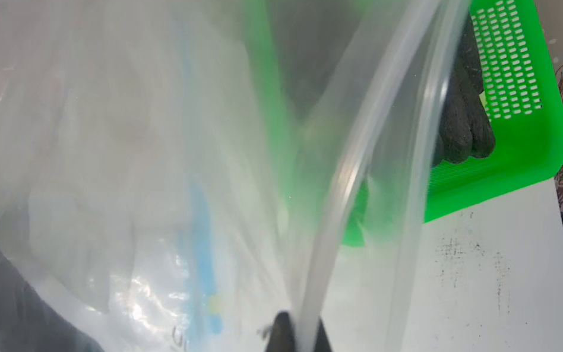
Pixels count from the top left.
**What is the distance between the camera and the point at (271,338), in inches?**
3.6

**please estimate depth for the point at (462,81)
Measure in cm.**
43.4

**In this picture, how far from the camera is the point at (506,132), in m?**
0.467

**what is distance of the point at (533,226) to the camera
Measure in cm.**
55.5

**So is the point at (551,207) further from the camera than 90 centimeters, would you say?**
No.

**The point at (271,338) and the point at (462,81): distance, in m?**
0.421

